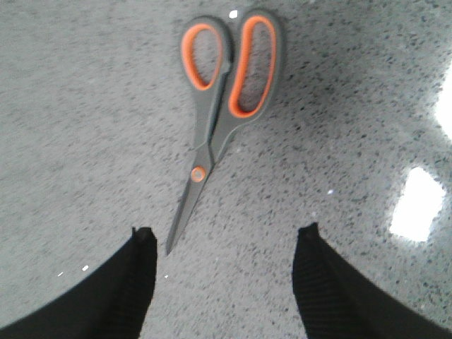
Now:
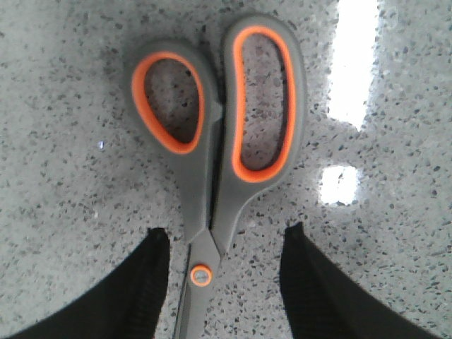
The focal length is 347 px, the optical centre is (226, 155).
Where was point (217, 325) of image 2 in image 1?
[203, 216]
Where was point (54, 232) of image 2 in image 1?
[123, 128]
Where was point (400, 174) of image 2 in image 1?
[338, 135]
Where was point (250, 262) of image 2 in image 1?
[231, 176]
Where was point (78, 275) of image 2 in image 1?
[130, 159]
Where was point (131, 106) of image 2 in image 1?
[180, 55]
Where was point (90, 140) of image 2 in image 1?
[155, 74]
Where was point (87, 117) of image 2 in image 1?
[157, 59]
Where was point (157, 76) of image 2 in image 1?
[200, 40]
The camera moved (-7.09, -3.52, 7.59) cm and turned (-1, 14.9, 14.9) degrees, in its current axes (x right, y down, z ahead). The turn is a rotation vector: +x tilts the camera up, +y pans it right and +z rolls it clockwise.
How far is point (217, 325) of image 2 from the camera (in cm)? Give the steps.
Same point in image 1: (203, 216)
Lens distortion: small
Corrected for the turn = (203, 216) rotated by (1, -14.9, -14.9) degrees = (127, 229)
Shift in y = 229 - 325 = -96 px
Pixels from centre = 229 - 155 = 74 px
Depth = (focal length * move down - pixels from centre * move ahead) / shift = (347 * (-3.52) - 74 * 7.59) / (-96) = (-1221.44 - 561.66) / (-96) = -1783.1 / (-96) = 18.6 cm
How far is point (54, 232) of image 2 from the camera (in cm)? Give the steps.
Same point in image 1: (123, 128)
Lens distortion: small
Corrected for the turn = (123, 128) rotated by (1, -14.9, -14.9) degrees = (10, 162)
Shift in y = 162 - 232 = -70 px
Pixels from centre = 162 - 155 = 7 px
Depth = (focal length * move down - pixels from centre * move ahead) / shift = (347 * (-3.52) - 7 * 7.59) / (-70) = (-1221.44 - 53.13) / (-70) = -1274.57 / (-70) = 18.2 cm
